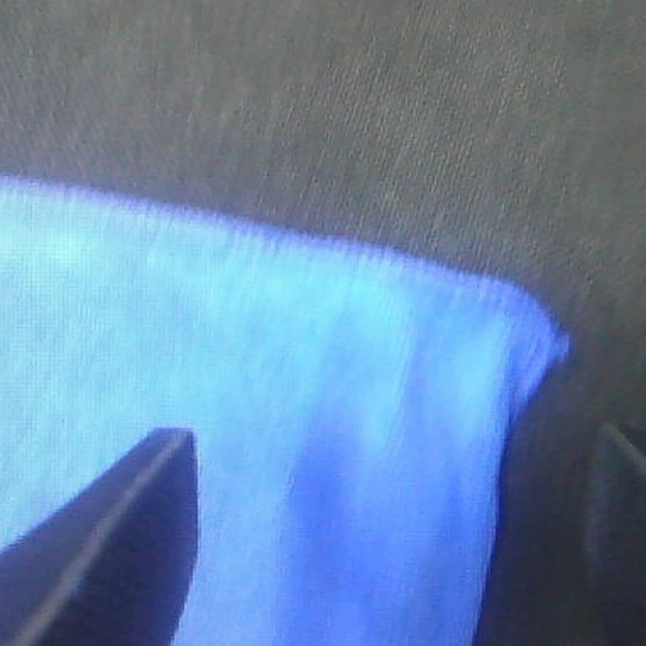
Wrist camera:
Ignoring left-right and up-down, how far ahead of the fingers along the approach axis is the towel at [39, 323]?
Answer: 5.2 centimetres.
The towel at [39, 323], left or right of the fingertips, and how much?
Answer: 6.8 centimetres to the left.
